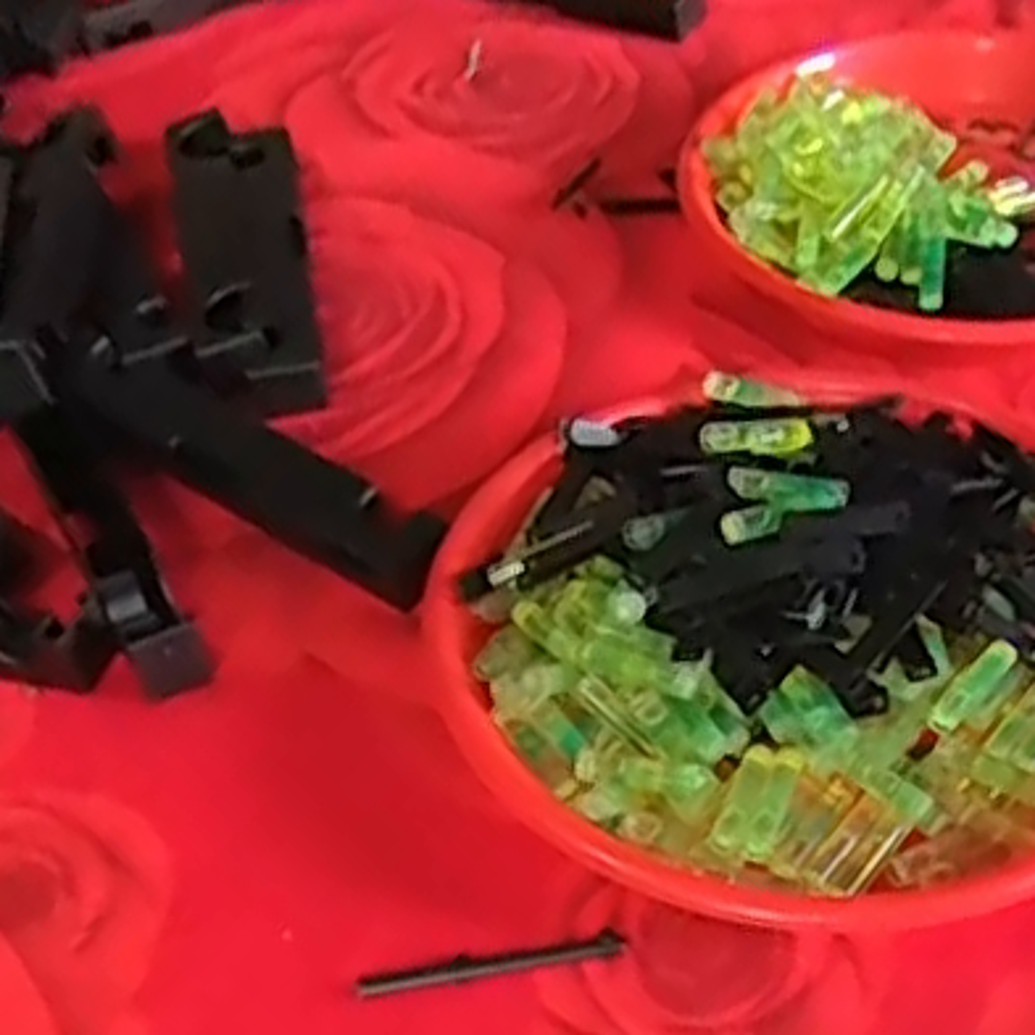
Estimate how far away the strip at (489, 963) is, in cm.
46.8
